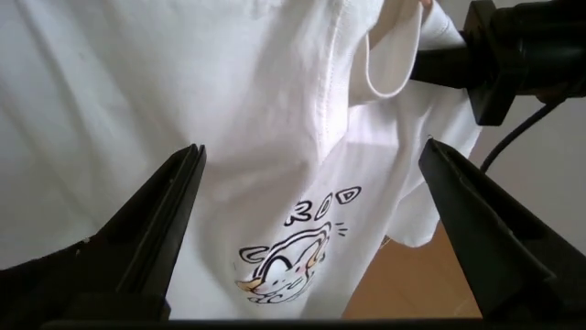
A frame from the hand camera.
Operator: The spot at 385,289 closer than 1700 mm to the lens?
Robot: Yes.
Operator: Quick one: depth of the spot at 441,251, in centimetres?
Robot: Close to 130 cm.
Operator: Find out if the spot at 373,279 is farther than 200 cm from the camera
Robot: No.
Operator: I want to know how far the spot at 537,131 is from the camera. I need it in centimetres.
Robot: It's about 104 cm away.
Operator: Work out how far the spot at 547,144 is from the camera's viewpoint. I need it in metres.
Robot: The camera is 1.05 m from the spot at 547,144.
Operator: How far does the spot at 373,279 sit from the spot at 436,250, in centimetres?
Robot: The distance is about 34 cm.
